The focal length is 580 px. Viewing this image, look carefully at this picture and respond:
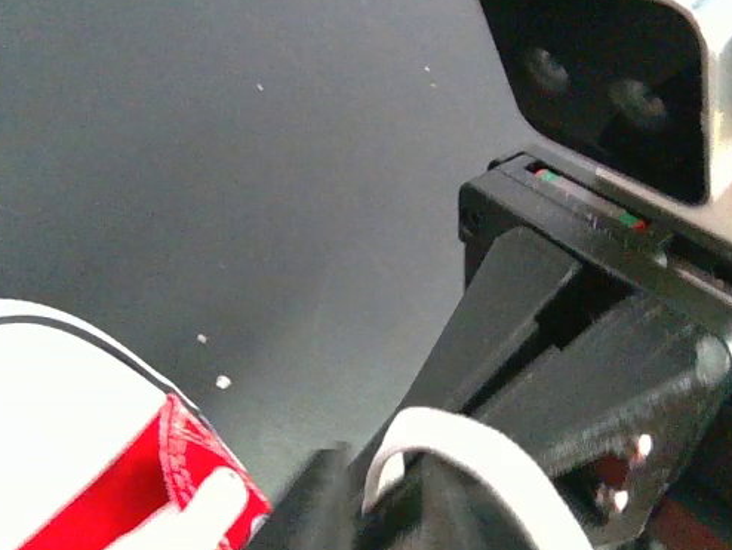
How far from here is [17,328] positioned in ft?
0.429

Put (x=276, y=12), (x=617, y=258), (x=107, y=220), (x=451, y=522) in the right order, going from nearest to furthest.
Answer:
(x=451, y=522) < (x=617, y=258) < (x=107, y=220) < (x=276, y=12)

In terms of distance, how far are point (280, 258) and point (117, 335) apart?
0.078 metres

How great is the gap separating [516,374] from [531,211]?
0.038 m

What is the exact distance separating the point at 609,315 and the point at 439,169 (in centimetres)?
26.5

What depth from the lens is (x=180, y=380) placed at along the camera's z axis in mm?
197

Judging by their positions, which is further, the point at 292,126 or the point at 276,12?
the point at 276,12

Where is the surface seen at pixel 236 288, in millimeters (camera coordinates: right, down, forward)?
(-50, 5, 227)

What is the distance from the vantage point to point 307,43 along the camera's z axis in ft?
1.064

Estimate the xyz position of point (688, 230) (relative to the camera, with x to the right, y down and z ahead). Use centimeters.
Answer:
(6.8, -0.9, 11.9)

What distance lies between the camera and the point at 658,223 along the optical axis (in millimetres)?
123

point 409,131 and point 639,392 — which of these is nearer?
point 639,392

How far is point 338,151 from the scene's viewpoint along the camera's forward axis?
0.994 feet

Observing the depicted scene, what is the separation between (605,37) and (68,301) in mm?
169

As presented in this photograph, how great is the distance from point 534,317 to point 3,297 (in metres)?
0.151

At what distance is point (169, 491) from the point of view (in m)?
0.135

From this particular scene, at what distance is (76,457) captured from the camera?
0.417ft

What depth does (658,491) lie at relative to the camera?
114 millimetres

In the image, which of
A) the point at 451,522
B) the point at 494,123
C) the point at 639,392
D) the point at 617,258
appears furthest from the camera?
the point at 494,123

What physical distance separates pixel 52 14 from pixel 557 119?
206 millimetres

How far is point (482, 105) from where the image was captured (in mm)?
441

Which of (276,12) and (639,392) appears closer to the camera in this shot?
(639,392)

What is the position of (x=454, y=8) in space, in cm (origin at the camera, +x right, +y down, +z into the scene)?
(7.4, -22.3, 48.3)
